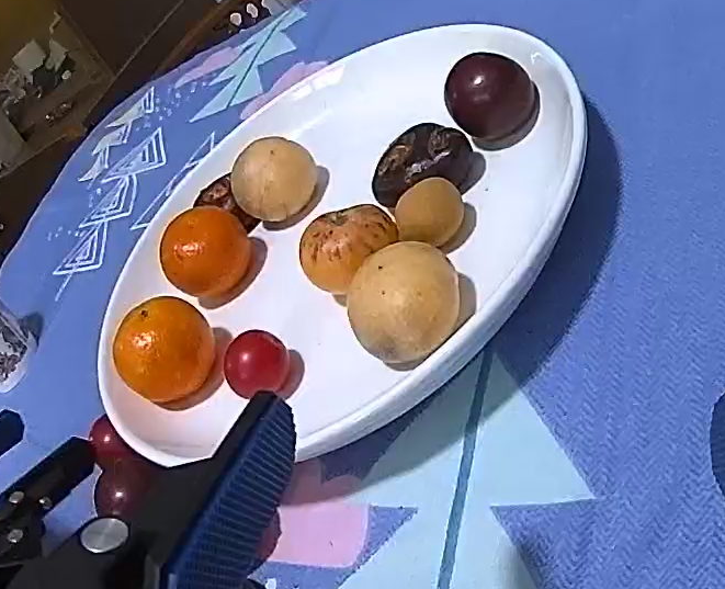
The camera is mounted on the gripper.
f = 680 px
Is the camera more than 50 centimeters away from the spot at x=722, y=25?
No.
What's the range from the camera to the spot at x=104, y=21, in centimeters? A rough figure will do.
123 centimeters.
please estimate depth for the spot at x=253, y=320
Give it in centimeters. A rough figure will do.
32 centimeters.
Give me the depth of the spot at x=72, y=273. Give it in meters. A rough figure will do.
0.52 meters.
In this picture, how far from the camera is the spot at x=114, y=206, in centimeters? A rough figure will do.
55 centimeters.
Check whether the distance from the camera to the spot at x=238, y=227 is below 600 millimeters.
Yes.
